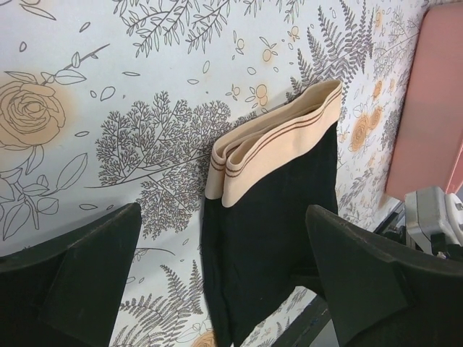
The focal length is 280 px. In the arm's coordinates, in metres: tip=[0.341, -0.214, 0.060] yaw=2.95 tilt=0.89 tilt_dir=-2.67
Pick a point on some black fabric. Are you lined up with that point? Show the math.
Black fabric: pixel (255, 240)
Spot straight below the gripper: (177, 187)
Gap right in the picture ≈ 0.069 m
Gap up in the picture ≈ -0.069 m
Picture right, in the arm's axes = (cos(yaw), sin(yaw)) = (cos(2.95), sin(2.95)) = (-0.982, 0.190)
Picture up, in the arm's axes = (-sin(yaw), cos(yaw)) = (-0.190, -0.982)
Move = gap right × picture right + gap up × picture up = 0.069 × (-0.982, 0.190) + (-0.069) × (-0.190, -0.982) = (-0.055, 0.081) m
Goal = tip + move = (0.341, -0.214) + (-0.055, 0.081) = (0.286, -0.133) m
Distance to move = √((-0.055)² + 0.081²) = 0.098 m
Lined up (within 0.02 m)? 0.098 ≥ 0.02, so no
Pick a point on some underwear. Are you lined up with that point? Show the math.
Underwear: pixel (272, 166)
Spot straight below the gripper: (177, 187)
Gap right in the picture ≈ 0.070 m
Gap up in the picture ≈ 0.001 m
Picture right, in the arm's axes = (cos(yaw), sin(yaw)) = (cos(2.95), sin(2.95)) = (-0.982, 0.190)
Picture up, in the arm's axes = (-sin(yaw), cos(yaw)) = (-0.190, -0.982)
Move = gap right × picture right + gap up × picture up = 0.070 × (-0.982, 0.190) + 0.001 × (-0.190, -0.982) = (-0.069, 0.012) m
Goal = tip + move = (0.341, -0.214) + (-0.069, 0.012) = (0.272, -0.202) m
Distance to move = √((-0.069)² + 0.012²) = 0.070 m
Lined up (within 0.02 m)? 0.070 ≥ 0.02, so no
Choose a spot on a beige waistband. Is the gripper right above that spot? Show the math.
Beige waistband: pixel (283, 134)
Spot straight below the gripper: (177, 187)
Gap right in the picture ≈ 0.078 m
Gap up in the picture ≈ 0.025 m
Picture right, in the arm's axes = (cos(yaw), sin(yaw)) = (cos(2.95), sin(2.95)) = (-0.982, 0.190)
Picture up, in the arm's axes = (-sin(yaw), cos(yaw)) = (-0.190, -0.982)
Move = gap right × picture right + gap up × picture up = 0.078 × (-0.982, 0.190) + 0.025 × (-0.190, -0.982) = (-0.081, -0.010) m
Goal = tip + move = (0.341, -0.214) + (-0.081, -0.010) = (0.260, -0.224) m
Distance to move = √((-0.081)² + (-0.010)²) = 0.082 m
Lined up (within 0.02 m)? 0.082 ≥ 0.02, so no
